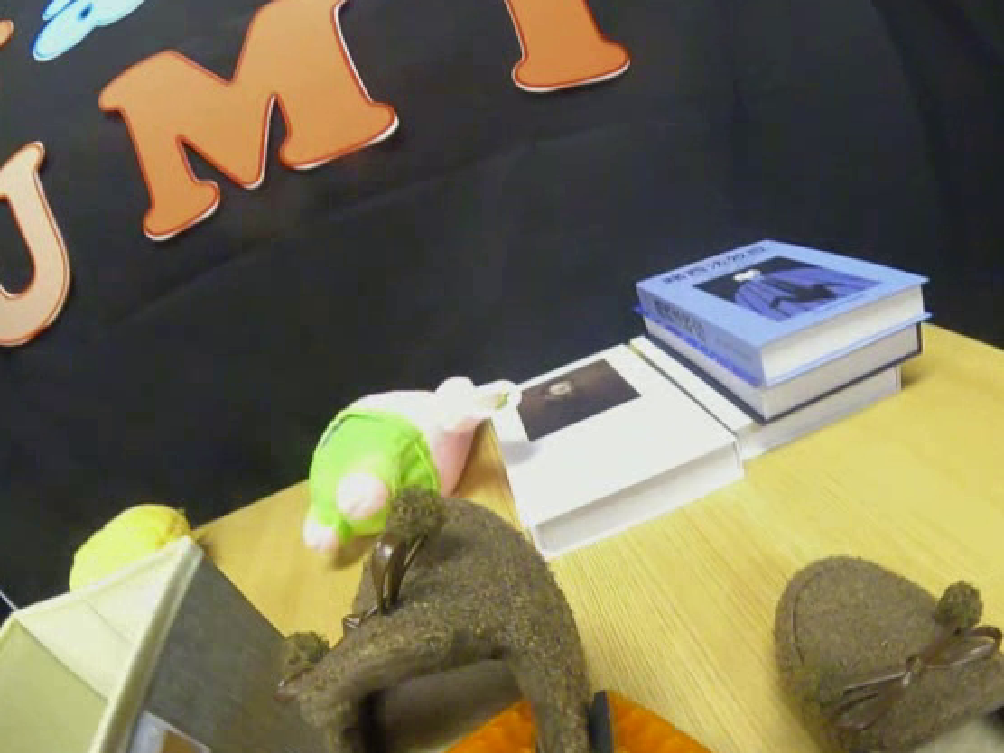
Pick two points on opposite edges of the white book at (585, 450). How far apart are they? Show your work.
Actual size ≈ 16.3 cm
Edge pixels: (510, 482), (698, 404)
Size in pixels = √((698 − 510)² + (482 − 404)²) = 204 px
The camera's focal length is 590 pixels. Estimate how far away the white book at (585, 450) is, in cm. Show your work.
Distance = focal length × actual size / size in pixels = 590 × 16.3 / 204 = 47.1 cm
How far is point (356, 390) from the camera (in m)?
0.739
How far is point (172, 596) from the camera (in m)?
0.194
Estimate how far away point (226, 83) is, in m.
0.496
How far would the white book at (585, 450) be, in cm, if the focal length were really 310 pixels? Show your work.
Distance = focal length × actual size / size in pixels = 310 × 16.3 / 204 = 24.8 cm
